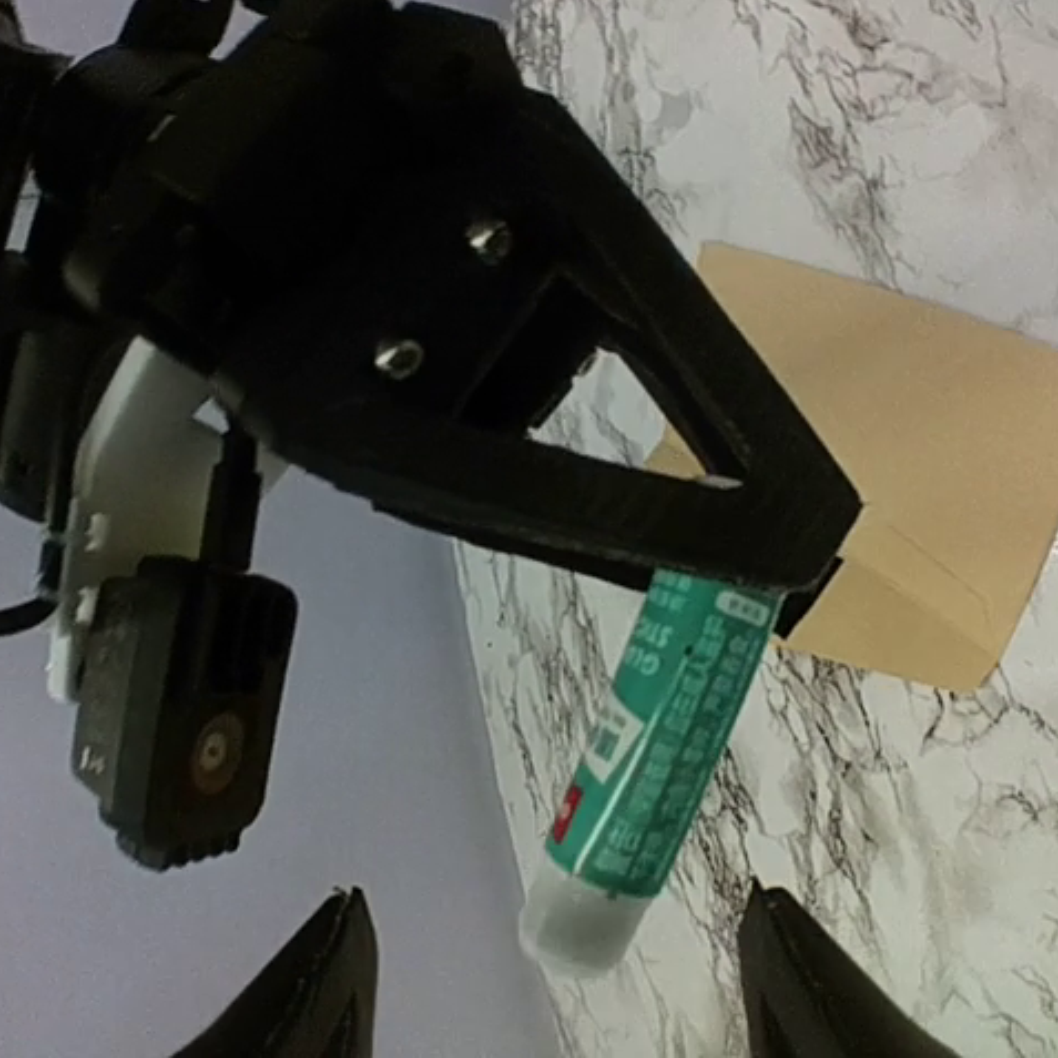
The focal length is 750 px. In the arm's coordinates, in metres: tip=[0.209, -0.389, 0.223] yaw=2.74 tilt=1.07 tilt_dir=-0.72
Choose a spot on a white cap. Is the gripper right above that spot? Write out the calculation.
White cap: at (577, 926)
Where the gripper would land: (601, 915)
Error right in the picture ≈ -0.003 m
Error up in the picture ≈ -0.003 m
Picture right, in the arm's axes = (cos(yaw), sin(yaw)) = (cos(2.74), sin(2.74)) = (-0.920, 0.391)
Picture up, in the arm's axes = (-sin(yaw), cos(yaw)) = (-0.391, -0.920)
Move = error right × picture right + error up × picture up = -0.003 × (-0.920, 0.391) + (-0.003) × (-0.391, -0.920) = (0.004, 0.002) m
New position = tip + move = (0.209, -0.389) + (0.004, 0.002) = (0.213, -0.387) m
Distance to move = √(0.004² + 0.002²) = 0.004 m
Lined up (within 0.02 m)? 0.004 < 0.02, so yes
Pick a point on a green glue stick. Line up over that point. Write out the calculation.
Green glue stick: at (702, 635)
Where the gripper would land: (601, 915)
Error right in the picture ≈ 0.000 m
Error up in the picture ≈ 0.039 m
Picture right, in the arm's axes = (cos(yaw), sin(yaw)) = (cos(2.74), sin(2.74)) = (-0.920, 0.391)
Picture up, in the arm's axes = (-sin(yaw), cos(yaw)) = (-0.391, -0.920)
Move = error right × picture right + error up × picture up = 0.000 × (-0.920, 0.391) + 0.039 × (-0.391, -0.920) = (-0.015, -0.036) m
New position = tip + move = (0.209, -0.389) + (-0.015, -0.036) = (0.194, -0.425) m
Distance to move = √((-0.015)² + (-0.036)²) = 0.039 m
Lined up before the move (within 0.02 m)? 0.039 ≥ 0.02, so no
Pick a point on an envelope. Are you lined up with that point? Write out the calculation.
Envelope: at (959, 420)
Where the gripper would land: (601, 915)
Error right in the picture ≈ -0.071 m (as if seen from straight overhead; perspective puts the point's pixel right of the landing spot)
Error up in the picture ≈ 0.071 m
Picture right, in the arm's axes = (cos(yaw), sin(yaw)) = (cos(2.74), sin(2.74)) = (-0.920, 0.391)
Picture up, in the arm's axes = (-sin(yaw), cos(yaw)) = (-0.391, -0.920)
Move = error right × picture right + error up × picture up = -0.071 × (-0.920, 0.391) + 0.071 × (-0.391, -0.920) = (0.038, -0.093) m
New position = tip + move = (0.209, -0.389) + (0.038, -0.093) = (0.247, -0.482) m
Distance to move = √(0.038² + (-0.093)²) = 0.100 m
Lined up (within 0.02 m)? 0.100 ≥ 0.02, so no
